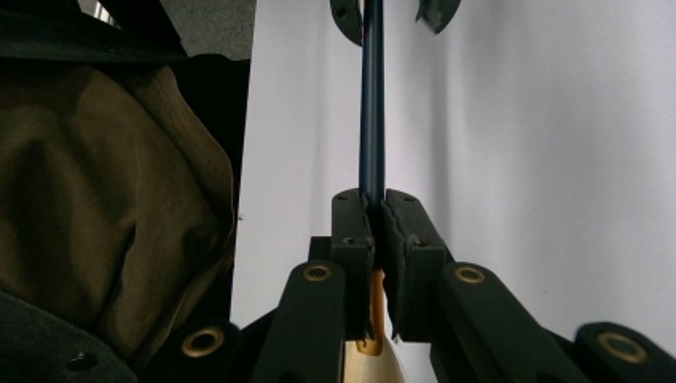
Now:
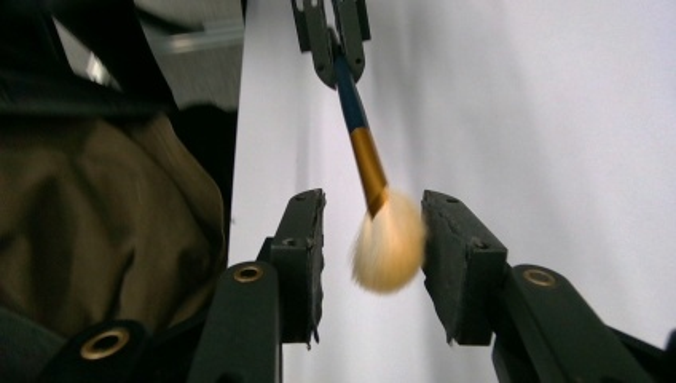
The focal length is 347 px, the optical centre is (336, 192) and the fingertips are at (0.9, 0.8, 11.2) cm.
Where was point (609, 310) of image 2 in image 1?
out of view
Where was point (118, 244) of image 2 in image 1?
[116, 219]
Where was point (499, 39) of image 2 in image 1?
out of view
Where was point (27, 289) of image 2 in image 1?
[16, 266]
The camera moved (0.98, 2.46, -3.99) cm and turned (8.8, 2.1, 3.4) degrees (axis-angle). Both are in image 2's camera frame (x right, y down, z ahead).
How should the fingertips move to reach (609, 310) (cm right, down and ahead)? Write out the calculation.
In image 1: out of view, so can't triangulate
Estimated depth: about 17.7 cm
Right of the camera: about 14.1 cm
Down from the camera: about 6.1 cm
Offset = (right, down, depth) - fingertips = (14.1, 6.1, 17.7) - (0.9, 0.8, 11.2) = (13.2, 5.3, 6.5) cm
Between the fingers? no
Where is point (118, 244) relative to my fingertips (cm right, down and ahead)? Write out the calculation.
In image 1: (116, 219)
Lens distortion: small
With the camera's turn undone = (116, 219) rotated by (-8.8, -2.1, -3.4) degrees = (95, 289)
Shift in y = 289 - 244 = 45 px
Pixels from centre = 289 - 192 = 97 px
Depth = (focal length * move down - pixels from centre * move ahead) / shift = (347 * 2.46 - 97 * (-3.99)) / 45 = (853.62 - (-387.03)) / 45 = 1240.65 / 45 = 27.6 cm
Right of the camera: about -17.5 cm
Down from the camera: about 4.2 cm
Offset = (right, down, depth) - fingertips = (-17.5, 4.2, 27.6) - (0.9, 0.8, 11.2) = (-18.4, 3.4, 16.4) cm
Between the fingers? no
